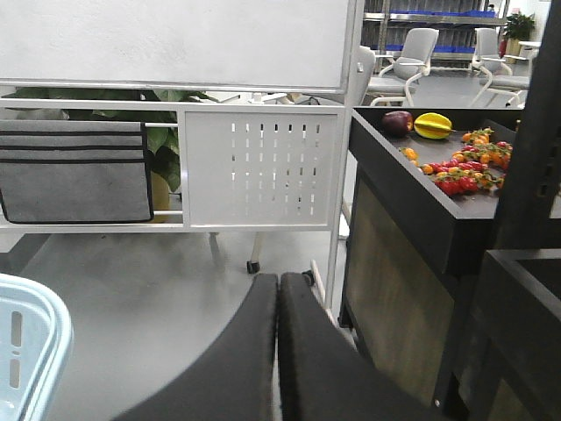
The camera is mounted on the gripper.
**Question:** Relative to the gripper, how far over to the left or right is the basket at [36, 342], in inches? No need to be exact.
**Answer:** left 7 in

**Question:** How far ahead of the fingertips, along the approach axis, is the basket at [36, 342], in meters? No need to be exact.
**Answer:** 0.17 m

